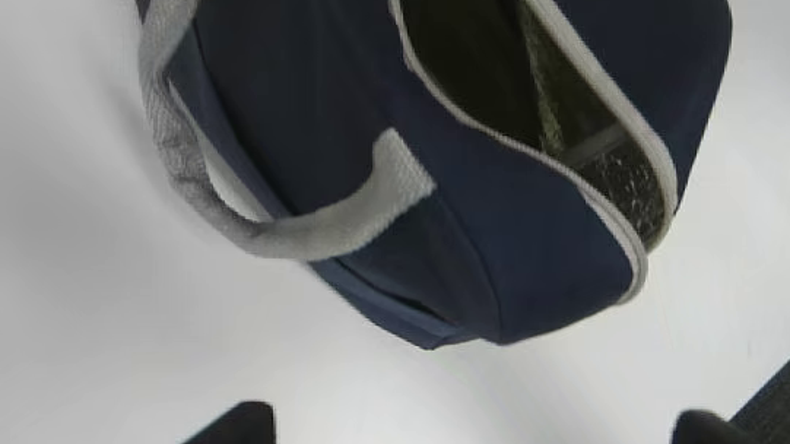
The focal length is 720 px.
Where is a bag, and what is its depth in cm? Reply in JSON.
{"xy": [472, 146], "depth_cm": 19.7}
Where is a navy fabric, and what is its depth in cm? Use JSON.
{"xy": [657, 32], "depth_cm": 24.9}
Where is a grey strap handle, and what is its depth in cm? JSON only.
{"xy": [342, 227], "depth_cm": 23.0}
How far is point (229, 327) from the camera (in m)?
0.360
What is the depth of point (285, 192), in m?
0.278
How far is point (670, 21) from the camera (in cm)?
25.0
